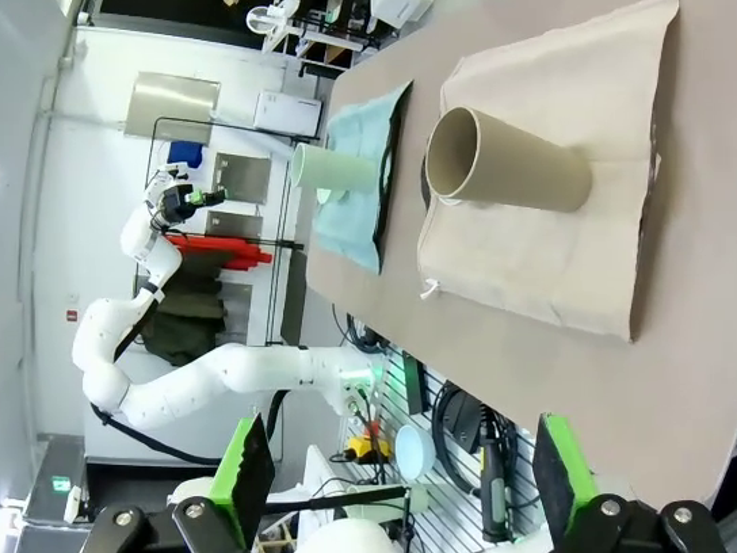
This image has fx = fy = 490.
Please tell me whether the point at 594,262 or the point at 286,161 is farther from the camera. the point at 286,161
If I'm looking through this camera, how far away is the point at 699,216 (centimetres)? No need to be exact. about 35 cm
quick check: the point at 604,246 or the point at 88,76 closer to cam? the point at 604,246
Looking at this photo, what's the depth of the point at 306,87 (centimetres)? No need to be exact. about 444 cm
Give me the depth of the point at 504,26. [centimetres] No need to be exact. about 62 cm
